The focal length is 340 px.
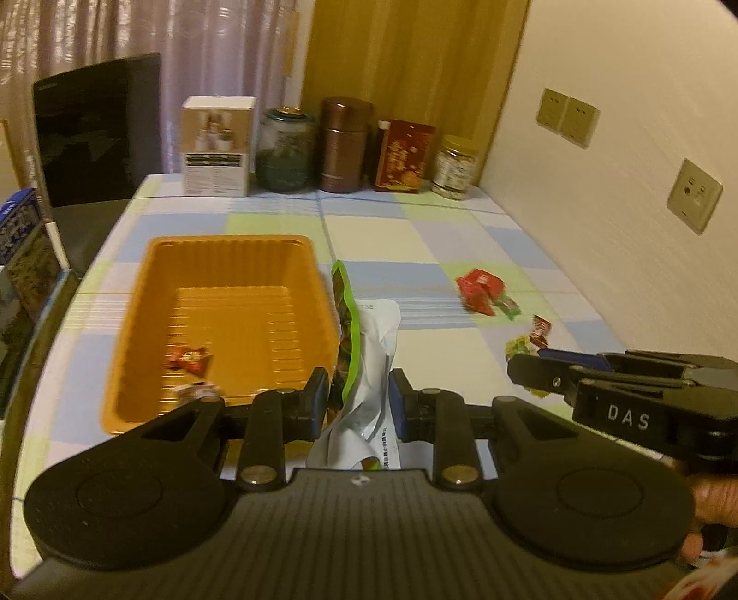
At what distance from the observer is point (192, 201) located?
602 millimetres

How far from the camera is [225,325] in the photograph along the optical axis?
392 millimetres

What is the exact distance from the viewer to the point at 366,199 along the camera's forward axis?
71.6cm

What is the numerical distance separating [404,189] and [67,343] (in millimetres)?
713

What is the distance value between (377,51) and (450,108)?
23.4 centimetres

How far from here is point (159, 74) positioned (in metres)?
0.748

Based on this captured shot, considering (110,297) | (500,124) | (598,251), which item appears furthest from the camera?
(500,124)

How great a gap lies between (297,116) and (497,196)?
54.6 cm

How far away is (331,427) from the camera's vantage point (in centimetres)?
13.3

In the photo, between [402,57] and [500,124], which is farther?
[500,124]

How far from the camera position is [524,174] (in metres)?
0.725

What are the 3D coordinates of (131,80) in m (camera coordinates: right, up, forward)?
(-0.537, 0.500, 0.563)

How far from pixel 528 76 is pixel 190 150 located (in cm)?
78.1

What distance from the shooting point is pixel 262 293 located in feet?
1.466

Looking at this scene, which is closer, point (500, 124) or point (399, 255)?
point (399, 255)

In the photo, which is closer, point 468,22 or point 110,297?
point 110,297

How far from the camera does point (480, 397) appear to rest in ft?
1.216

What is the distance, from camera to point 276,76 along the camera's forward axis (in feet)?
4.099

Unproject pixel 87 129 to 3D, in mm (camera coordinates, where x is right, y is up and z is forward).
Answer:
(-678, 408, 584)

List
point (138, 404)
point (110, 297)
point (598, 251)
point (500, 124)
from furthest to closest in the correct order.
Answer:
point (500, 124)
point (598, 251)
point (110, 297)
point (138, 404)

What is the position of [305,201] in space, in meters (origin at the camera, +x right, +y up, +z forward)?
(-0.106, 0.182, 0.669)

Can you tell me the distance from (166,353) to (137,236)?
273 millimetres

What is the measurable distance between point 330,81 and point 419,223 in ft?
1.205
